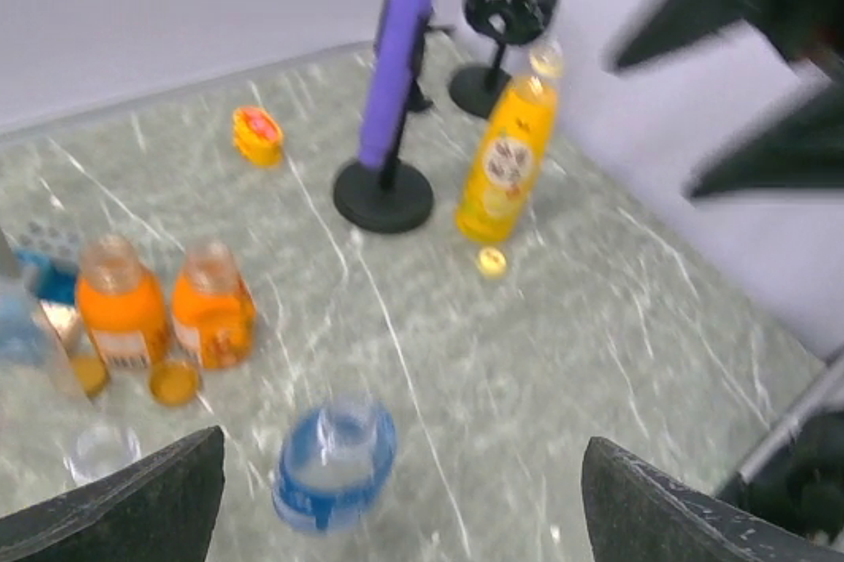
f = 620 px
[INFO] the orange cap at (173, 380) real width: 4.1 cm
[INFO] the yellow cap at (491, 261) vs the orange cap at (173, 380) closest: the orange cap
[INFO] the yellow juice bottle/the purple microphone farther from lens: the yellow juice bottle
